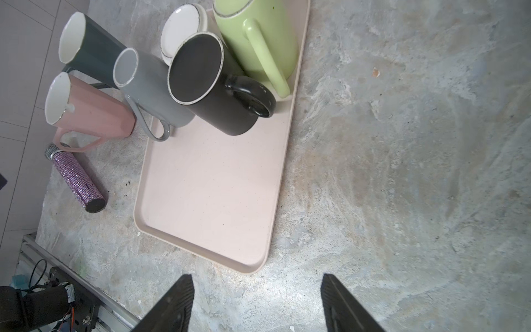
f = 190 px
Which sits closer to the camera, the black mug at <209, 85> or the tray at <209, 186>, in this frame? Reply in plain English.
The black mug is in front.
open gripper how much for the black mug at <209, 85>? Reply in plain English.
Best guess: 7.2 cm.
Kindly provide the distance between the tray at <209, 186> and the white mug at <189, 21>. Reply in plain English.
~20.9 cm
What distance is the green mug at <253, 22> from the camera at? Reply in plain English.
It's roughly 18.2 cm from the lens.
